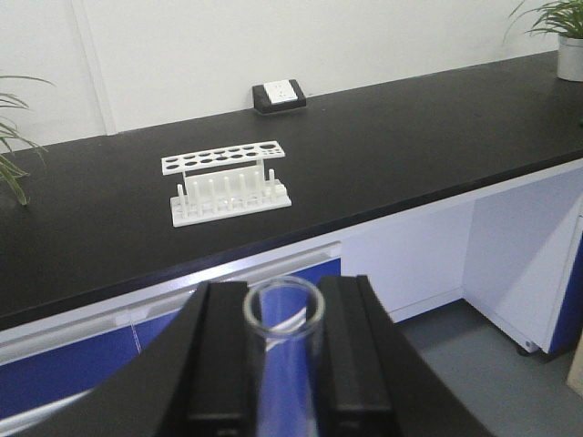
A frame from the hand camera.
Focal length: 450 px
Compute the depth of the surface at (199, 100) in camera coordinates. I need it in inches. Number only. 52.3
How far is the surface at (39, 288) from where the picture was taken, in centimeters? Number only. 66.3
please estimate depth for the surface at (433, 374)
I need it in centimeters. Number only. 8.0
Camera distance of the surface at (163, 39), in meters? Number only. 1.223
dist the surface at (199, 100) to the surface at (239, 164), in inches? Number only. 19.8
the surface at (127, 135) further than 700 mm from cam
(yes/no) Yes
